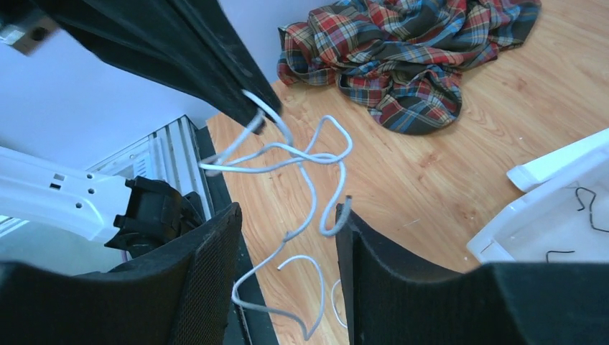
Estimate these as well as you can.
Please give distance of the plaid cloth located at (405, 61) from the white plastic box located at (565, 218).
0.282 metres.

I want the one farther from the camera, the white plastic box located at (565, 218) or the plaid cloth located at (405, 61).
The plaid cloth.

